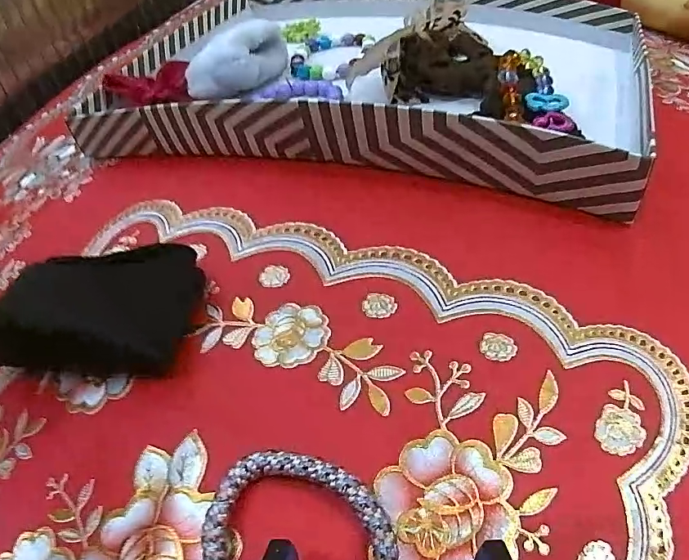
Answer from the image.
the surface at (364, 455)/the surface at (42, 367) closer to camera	surface at (364, 455)
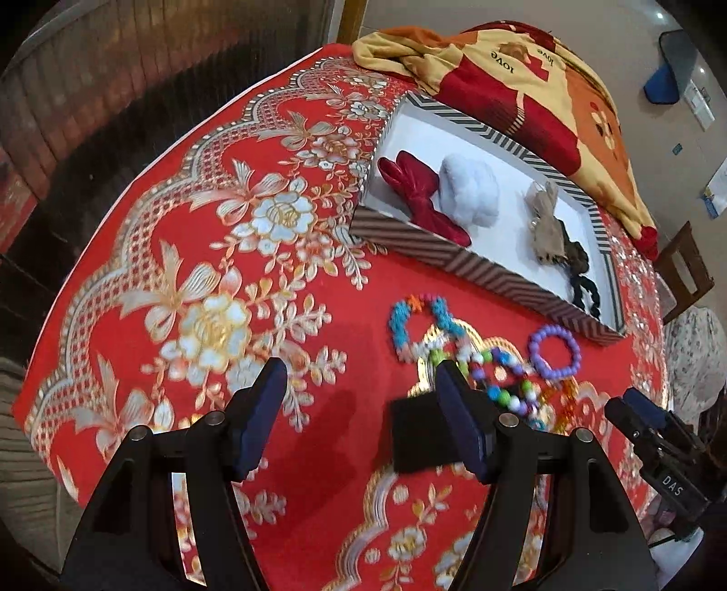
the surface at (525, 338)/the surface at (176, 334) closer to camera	surface at (176, 334)
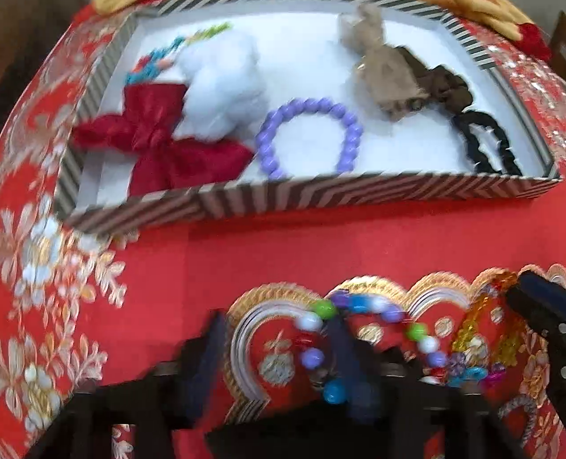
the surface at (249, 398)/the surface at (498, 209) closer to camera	surface at (249, 398)
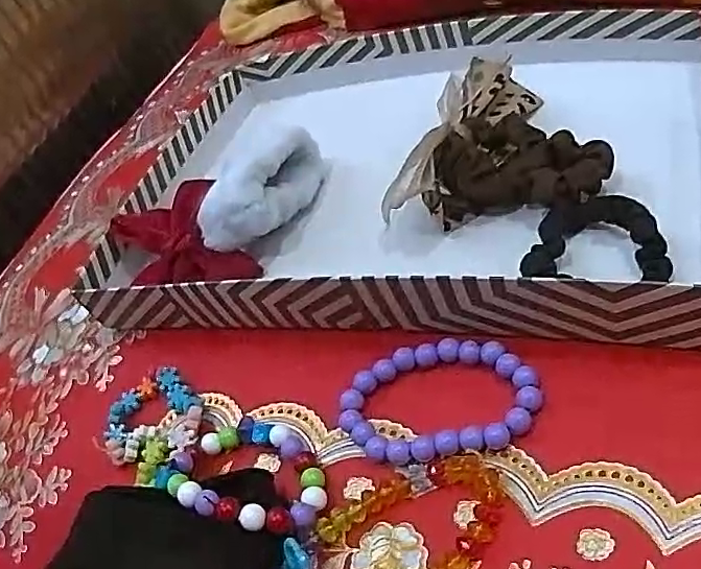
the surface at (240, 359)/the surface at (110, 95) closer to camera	surface at (240, 359)
